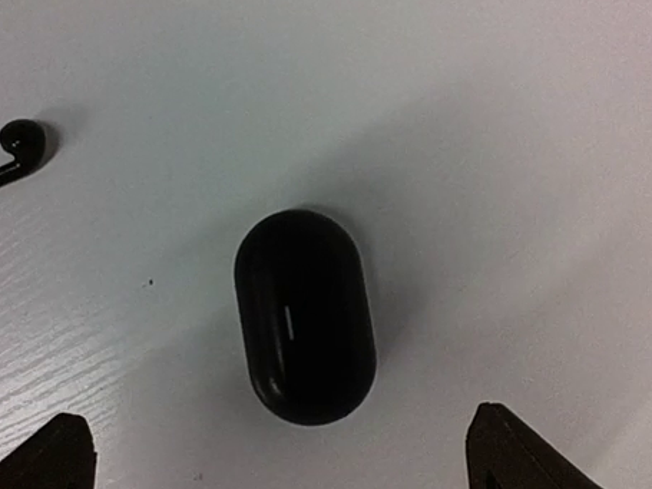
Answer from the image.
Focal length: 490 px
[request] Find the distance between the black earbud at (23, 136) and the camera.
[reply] The z-distance from the camera to the black earbud at (23, 136) is 14.8 centimetres.
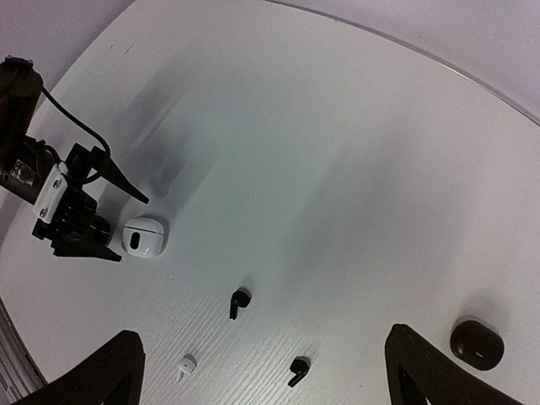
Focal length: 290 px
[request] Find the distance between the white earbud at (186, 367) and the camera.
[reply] The z-distance from the camera to the white earbud at (186, 367) is 26.7 centimetres.
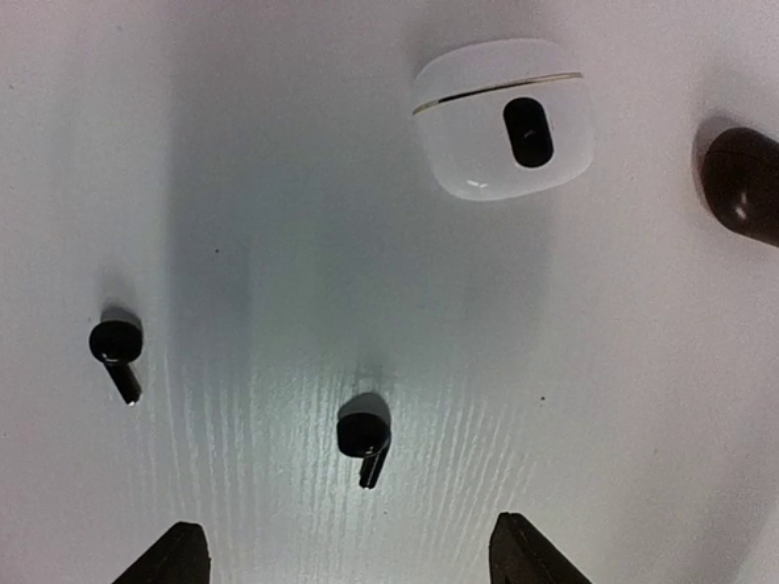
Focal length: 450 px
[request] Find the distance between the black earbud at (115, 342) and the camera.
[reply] The z-distance from the camera to the black earbud at (115, 342) is 13.7 centimetres.
